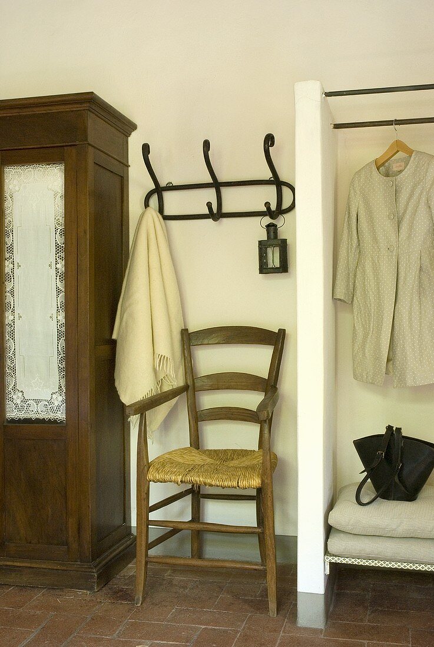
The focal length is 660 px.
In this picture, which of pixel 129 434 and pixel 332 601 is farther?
pixel 129 434

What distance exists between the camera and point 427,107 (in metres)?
2.91

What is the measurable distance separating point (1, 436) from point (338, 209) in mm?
1775

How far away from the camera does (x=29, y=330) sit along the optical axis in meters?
2.83

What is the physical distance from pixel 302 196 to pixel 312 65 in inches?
37.2

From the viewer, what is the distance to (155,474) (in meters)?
2.57

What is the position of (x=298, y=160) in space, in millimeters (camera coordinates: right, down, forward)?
(299, -596, 2414)

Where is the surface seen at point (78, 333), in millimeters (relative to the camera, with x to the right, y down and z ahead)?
(-576, 40, 2756)

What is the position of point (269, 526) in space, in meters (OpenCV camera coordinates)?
(0.20, 0.76, 2.47)

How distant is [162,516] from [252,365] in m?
0.86

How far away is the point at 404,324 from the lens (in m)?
2.64

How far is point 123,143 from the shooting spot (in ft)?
10.4

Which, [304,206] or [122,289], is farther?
[122,289]

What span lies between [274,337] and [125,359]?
67cm

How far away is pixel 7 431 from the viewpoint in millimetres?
2824

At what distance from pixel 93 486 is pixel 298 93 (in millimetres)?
1764

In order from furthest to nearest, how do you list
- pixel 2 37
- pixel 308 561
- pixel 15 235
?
pixel 2 37, pixel 15 235, pixel 308 561

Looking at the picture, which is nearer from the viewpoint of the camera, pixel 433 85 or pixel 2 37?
pixel 433 85

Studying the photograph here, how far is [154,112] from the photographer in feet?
10.5

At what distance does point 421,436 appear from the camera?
115 inches

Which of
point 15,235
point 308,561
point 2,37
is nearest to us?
point 308,561

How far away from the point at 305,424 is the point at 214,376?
0.70 m

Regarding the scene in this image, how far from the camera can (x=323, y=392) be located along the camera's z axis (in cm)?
243
